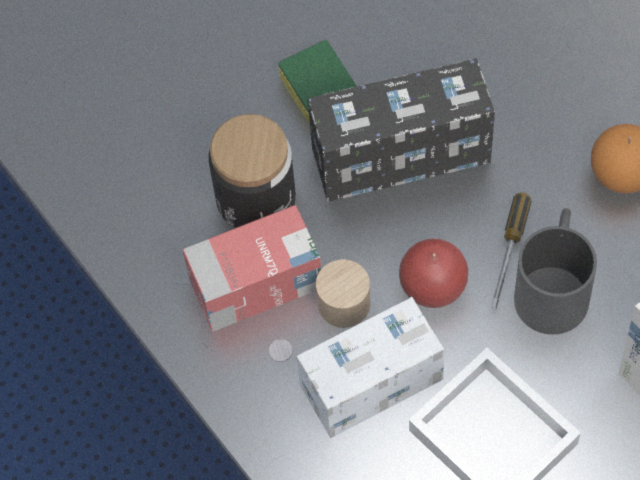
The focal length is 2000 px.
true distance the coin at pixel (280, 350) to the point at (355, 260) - 0.12 m
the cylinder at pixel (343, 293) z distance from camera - 1.92 m
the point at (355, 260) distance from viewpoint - 1.99 m
